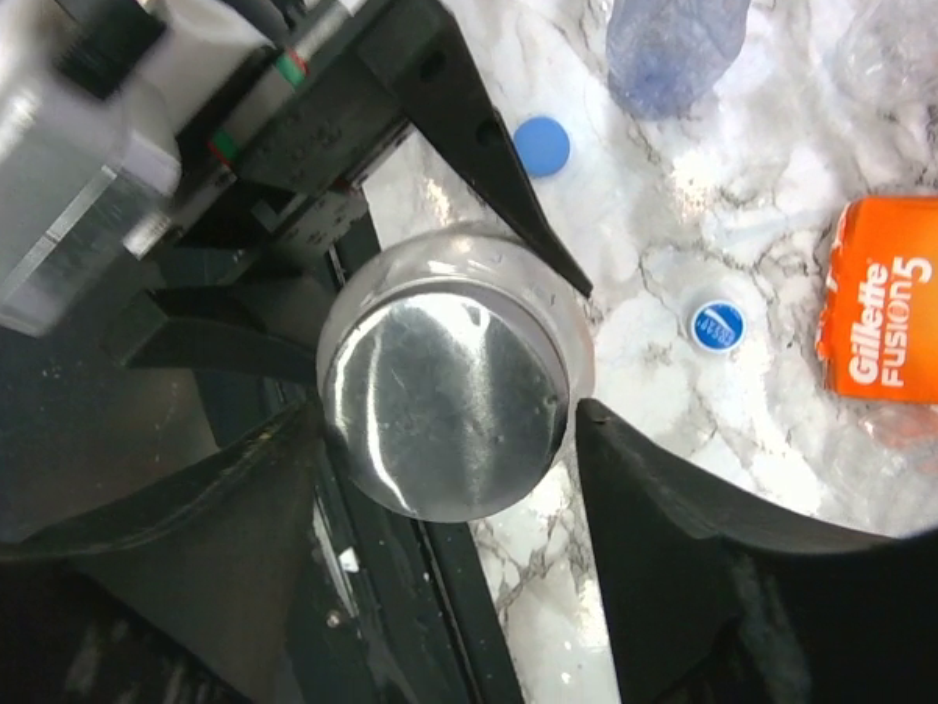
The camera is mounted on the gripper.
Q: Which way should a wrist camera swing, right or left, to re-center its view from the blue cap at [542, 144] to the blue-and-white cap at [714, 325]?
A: right
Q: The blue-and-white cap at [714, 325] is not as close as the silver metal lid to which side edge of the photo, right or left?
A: left
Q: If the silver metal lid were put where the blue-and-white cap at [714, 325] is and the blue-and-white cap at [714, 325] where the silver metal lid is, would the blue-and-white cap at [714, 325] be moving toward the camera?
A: yes
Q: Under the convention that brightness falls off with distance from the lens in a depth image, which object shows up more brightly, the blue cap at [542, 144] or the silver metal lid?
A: the silver metal lid
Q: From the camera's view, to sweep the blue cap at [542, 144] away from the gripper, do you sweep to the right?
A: yes
